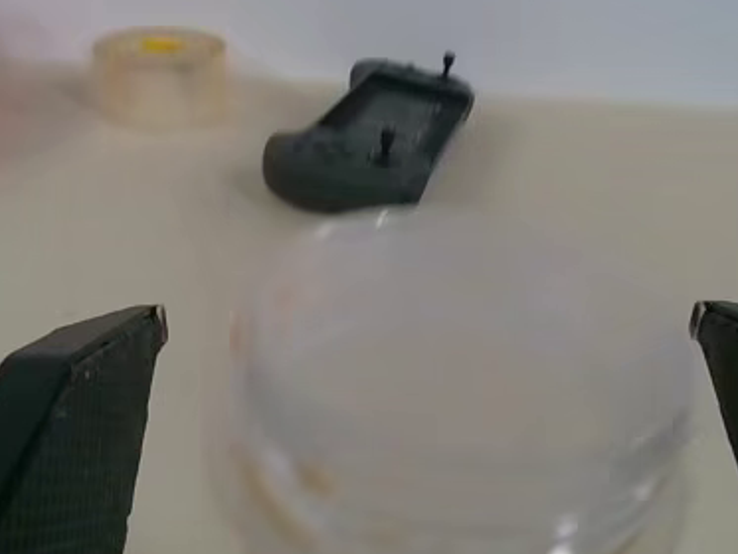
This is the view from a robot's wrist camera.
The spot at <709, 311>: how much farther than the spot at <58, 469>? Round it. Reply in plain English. It's 3 cm farther away.
